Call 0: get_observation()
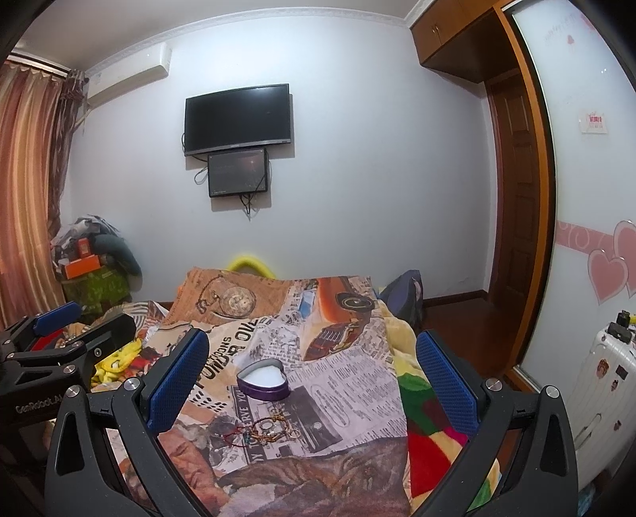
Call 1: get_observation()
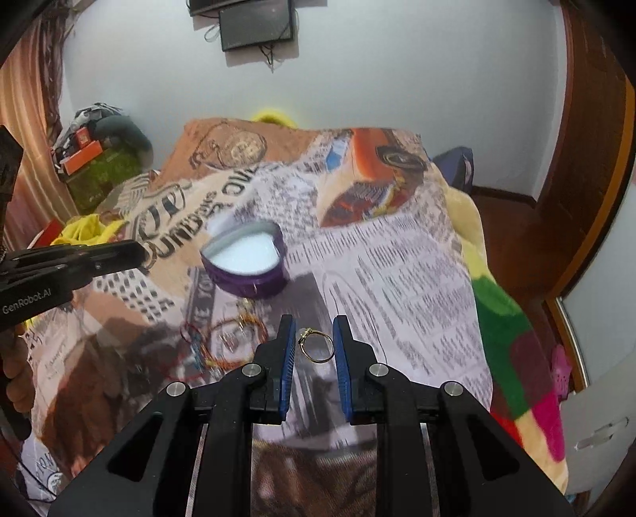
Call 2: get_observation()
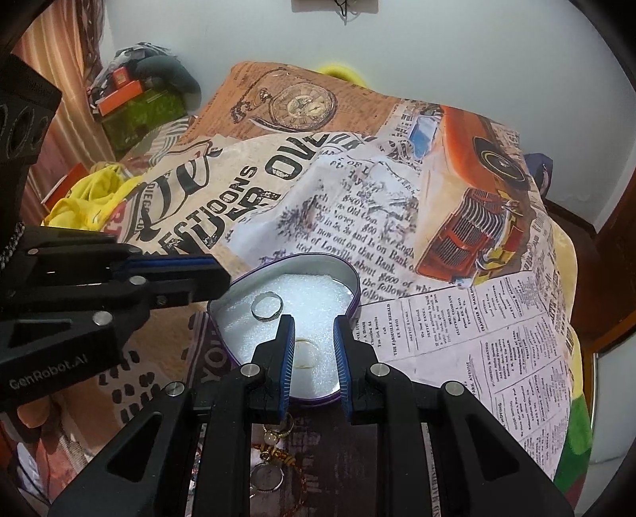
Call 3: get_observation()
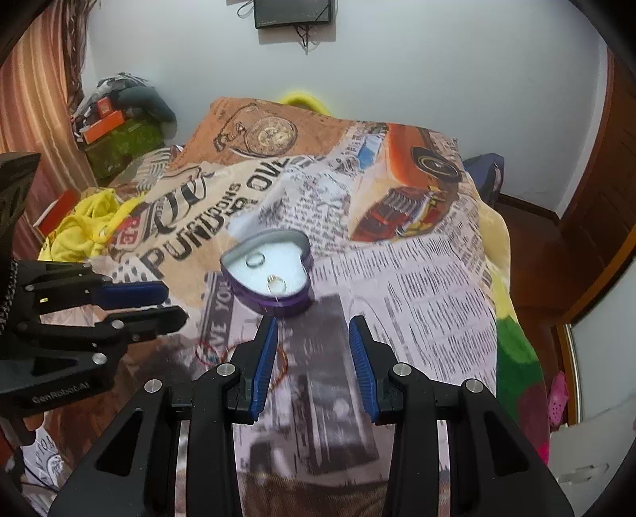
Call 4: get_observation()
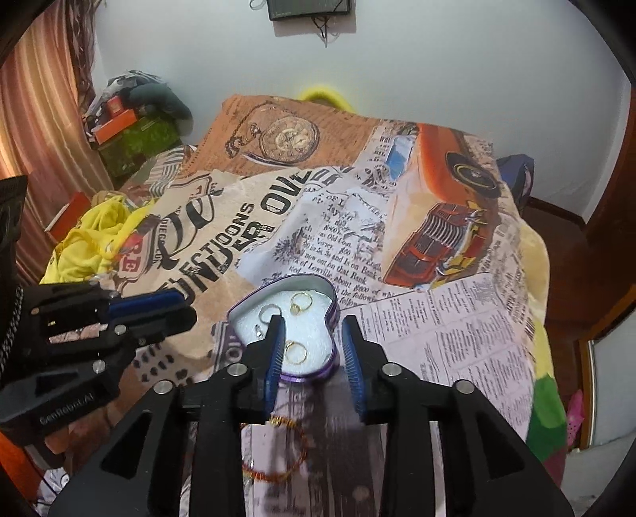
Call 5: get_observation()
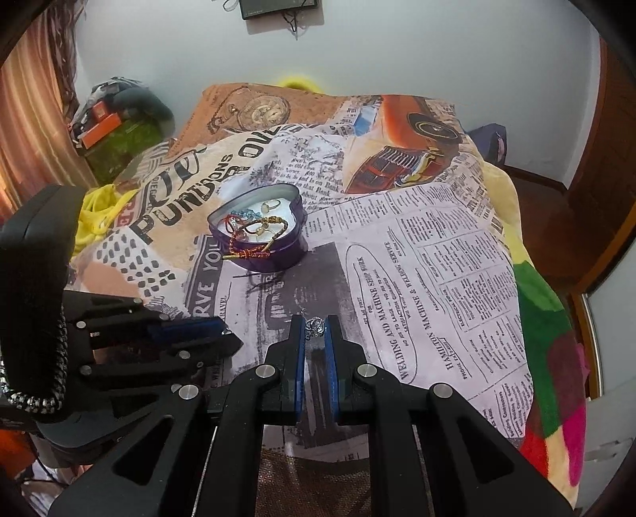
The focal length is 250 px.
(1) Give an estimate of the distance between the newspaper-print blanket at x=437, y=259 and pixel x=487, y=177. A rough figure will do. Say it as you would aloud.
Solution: One foot
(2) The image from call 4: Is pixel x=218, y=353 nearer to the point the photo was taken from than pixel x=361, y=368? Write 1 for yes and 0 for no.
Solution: 0
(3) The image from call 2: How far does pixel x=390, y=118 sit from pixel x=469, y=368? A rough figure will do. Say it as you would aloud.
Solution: Two feet
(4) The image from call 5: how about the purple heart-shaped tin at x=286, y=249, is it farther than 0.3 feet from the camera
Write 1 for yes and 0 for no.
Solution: 1
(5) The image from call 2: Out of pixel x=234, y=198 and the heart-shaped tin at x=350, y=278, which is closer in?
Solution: The heart-shaped tin at x=350, y=278
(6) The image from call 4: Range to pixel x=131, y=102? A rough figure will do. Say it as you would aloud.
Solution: Three feet
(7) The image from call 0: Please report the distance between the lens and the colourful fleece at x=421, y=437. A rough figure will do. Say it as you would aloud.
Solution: One foot
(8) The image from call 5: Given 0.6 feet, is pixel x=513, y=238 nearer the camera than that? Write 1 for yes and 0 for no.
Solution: 0
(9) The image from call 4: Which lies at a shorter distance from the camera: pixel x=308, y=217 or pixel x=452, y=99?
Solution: Pixel x=308, y=217
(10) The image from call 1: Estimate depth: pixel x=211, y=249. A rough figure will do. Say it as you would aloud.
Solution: One foot
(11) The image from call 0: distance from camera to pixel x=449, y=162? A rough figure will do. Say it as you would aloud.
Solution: Five feet
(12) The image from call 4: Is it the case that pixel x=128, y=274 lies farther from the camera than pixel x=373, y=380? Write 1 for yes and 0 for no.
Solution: 1
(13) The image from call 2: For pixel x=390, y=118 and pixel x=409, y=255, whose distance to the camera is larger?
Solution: Pixel x=390, y=118
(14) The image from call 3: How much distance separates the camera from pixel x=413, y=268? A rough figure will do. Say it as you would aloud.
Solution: One foot
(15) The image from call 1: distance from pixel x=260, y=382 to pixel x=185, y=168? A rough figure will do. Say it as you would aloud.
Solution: Two feet
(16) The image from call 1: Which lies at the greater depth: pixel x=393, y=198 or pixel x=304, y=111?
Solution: Pixel x=304, y=111
